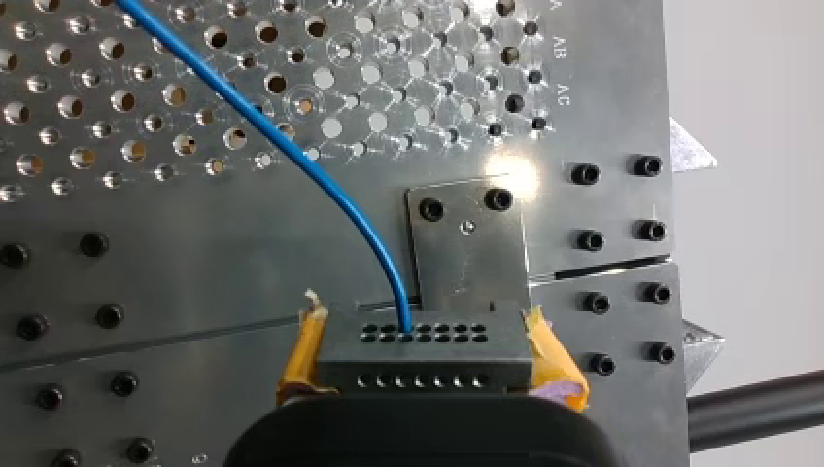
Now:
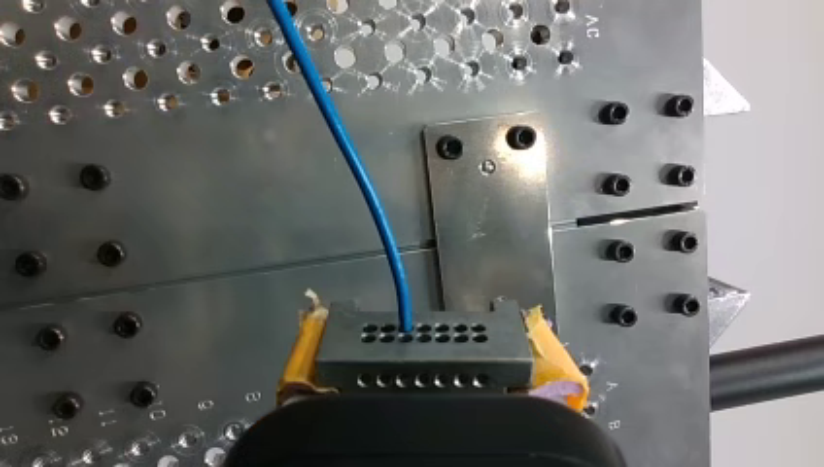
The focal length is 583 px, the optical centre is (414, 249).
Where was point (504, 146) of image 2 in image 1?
[483, 207]
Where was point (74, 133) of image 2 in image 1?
[76, 203]
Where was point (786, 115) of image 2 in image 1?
[752, 168]
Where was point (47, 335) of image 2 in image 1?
[47, 395]
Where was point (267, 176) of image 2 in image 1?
[258, 239]
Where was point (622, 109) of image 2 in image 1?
[593, 171]
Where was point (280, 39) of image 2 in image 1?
[271, 112]
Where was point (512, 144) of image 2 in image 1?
[490, 206]
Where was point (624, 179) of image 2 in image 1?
[598, 235]
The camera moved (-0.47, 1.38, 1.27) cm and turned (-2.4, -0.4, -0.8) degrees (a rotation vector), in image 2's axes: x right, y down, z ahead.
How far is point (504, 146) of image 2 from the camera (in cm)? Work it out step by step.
In image 1: (483, 207)
Lens distortion: small
Without the rotation = (483, 207) rotated by (2.4, 0.4, 0.8) degrees = (488, 183)
Disparity in y = 183 − 146 = 37 px
Pixels from centre = 183 − 249 = -66 px
Depth = (focal length × move down − pixels from centre × move ahead) ÷ disparity = (583 × 1.38 − (-66) × 1.27) ÷ 37 = (804.54 − (-83.82)) ÷ 37 = 888.36 ÷ 37 = 24.0 cm
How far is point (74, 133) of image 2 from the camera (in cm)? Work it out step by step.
In image 1: (76, 203)
Lens distortion: small
Without the rotation = (76, 203) rotated by (2.4, 0.4, 0.8) degrees = (81, 174)
Disparity in y = 174 − 133 = 41 px
Pixels from centre = 174 − 249 = -75 px
Depth = (focal length × move down − pixels from centre × move ahead) ÷ disparity = (583 × 1.38 − (-75) × 1.27) ÷ 41 = (804.54 − (-95.25)) ÷ 41 = 899.79 ÷ 41 = 21.9 cm
